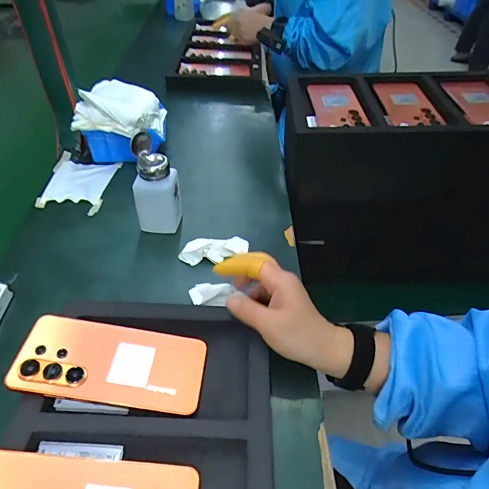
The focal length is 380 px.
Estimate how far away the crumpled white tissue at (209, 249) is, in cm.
51.1
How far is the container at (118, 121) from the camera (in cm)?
66.7
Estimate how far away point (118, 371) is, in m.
0.37
